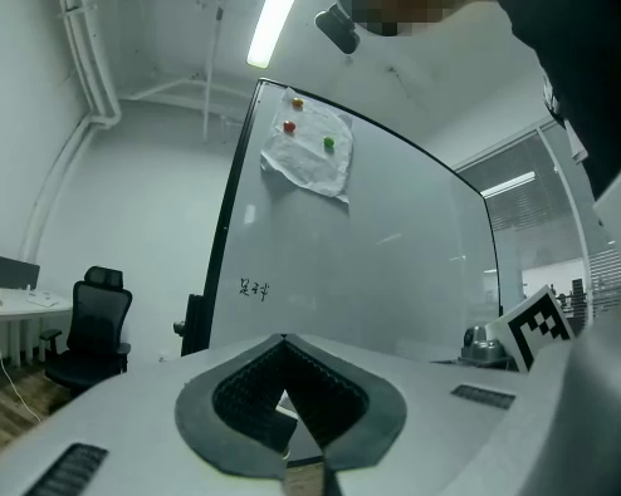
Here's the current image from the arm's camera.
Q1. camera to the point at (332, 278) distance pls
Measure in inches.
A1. 14.0

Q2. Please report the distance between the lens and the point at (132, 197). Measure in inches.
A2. 57.2

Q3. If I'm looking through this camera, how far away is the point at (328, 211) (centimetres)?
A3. 38.5

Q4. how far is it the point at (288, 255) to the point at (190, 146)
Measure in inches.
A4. 97.8

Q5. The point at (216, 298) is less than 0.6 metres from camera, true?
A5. Yep

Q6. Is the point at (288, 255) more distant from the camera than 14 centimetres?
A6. Yep

